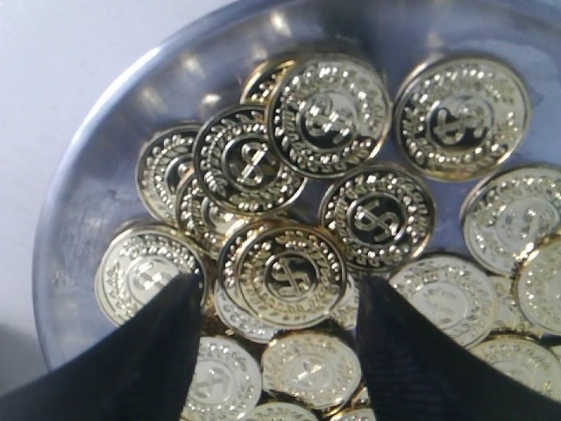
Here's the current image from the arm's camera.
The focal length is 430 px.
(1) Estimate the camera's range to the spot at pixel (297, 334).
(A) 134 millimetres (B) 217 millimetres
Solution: (A) 134 millimetres
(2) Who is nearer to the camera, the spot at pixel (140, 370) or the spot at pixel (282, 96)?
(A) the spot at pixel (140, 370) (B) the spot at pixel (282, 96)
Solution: (A) the spot at pixel (140, 370)
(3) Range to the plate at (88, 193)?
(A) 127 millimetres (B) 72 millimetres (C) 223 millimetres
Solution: (A) 127 millimetres
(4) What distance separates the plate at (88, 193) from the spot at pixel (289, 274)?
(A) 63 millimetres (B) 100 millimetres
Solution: (A) 63 millimetres
